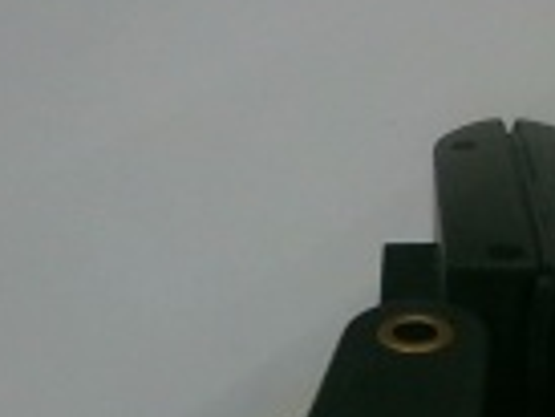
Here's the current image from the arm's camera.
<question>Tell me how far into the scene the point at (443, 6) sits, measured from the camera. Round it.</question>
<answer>That's 0.22 metres.</answer>
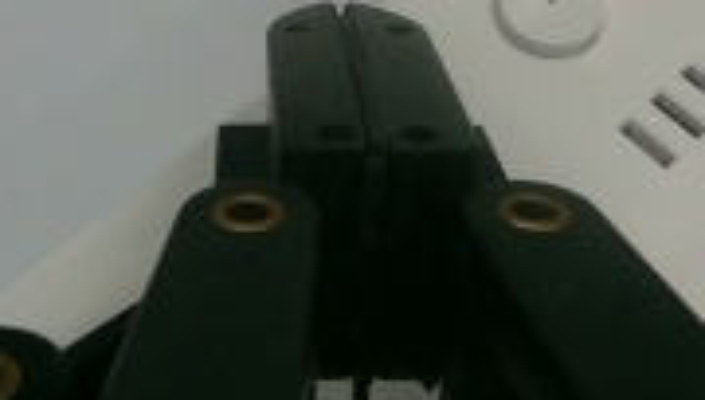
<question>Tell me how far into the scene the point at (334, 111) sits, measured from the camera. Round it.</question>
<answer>That's 0.09 metres.</answer>
